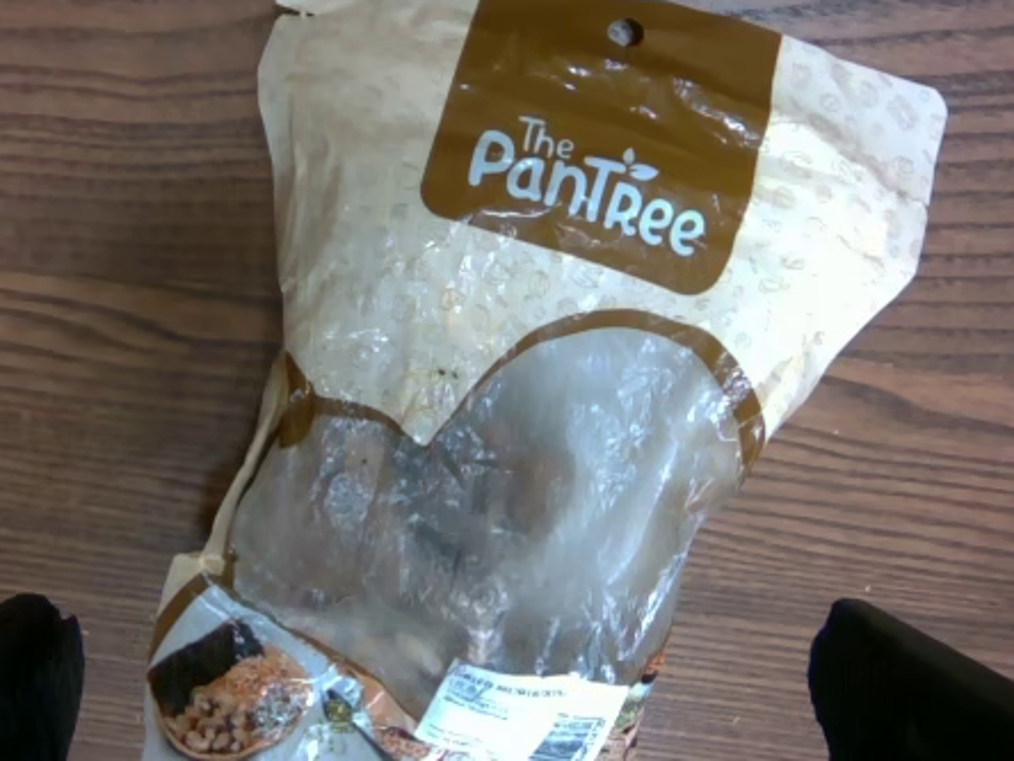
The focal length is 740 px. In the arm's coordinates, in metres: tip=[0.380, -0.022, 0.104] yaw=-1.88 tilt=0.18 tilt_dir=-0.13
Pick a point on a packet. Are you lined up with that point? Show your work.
Packet: at (604, 186)
Where the gripper would land: (427, 428)
Gap right in the image ≈ 0.038 m
Gap up in the image ≈ 0.055 m
Image right, in the arm's axes = (cos(yaw), sin(yaw)) = (cos(-1.88), sin(-1.88)) = (-0.304, -0.953)
Image up, in the arm's axes = (-sin(yaw), cos(yaw)) = (0.953, -0.304)
Move = gap right × image right + gap up × image up = 0.038 × (-0.304, -0.953) + 0.055 × (0.953, -0.304) = (0.041, -0.053) m
Target = tip + move = (0.380, -0.022) + (0.041, -0.053) = (0.421, -0.075) m
Length of the move = √(0.041² + (-0.053)²) = 0.067 m
Lined up (within 0.02 m)? 0.067 ≥ 0.02, so no
